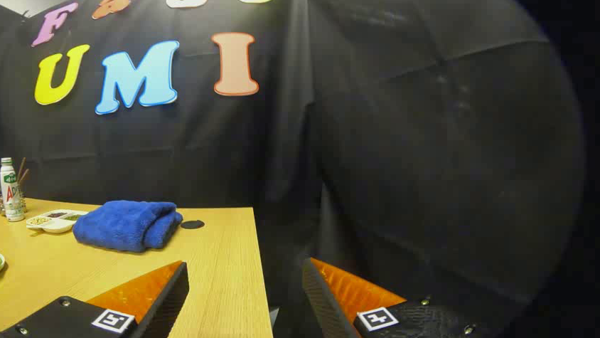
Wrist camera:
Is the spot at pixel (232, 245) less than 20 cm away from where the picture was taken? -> Nope.
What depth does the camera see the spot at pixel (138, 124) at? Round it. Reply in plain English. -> Close to 62 cm.
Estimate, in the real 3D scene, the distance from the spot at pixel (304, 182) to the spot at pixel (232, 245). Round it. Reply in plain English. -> Roughly 42 cm.
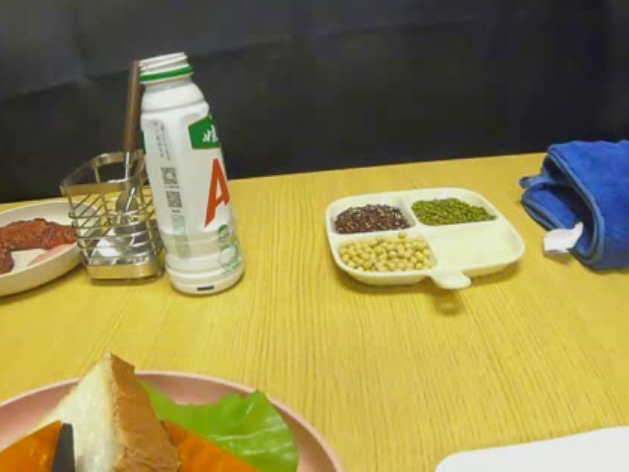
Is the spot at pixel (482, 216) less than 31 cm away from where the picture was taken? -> Nope.
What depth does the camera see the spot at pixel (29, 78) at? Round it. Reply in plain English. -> Close to 59 cm.
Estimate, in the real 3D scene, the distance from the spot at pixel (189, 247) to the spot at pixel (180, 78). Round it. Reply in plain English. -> Roughly 14 cm.
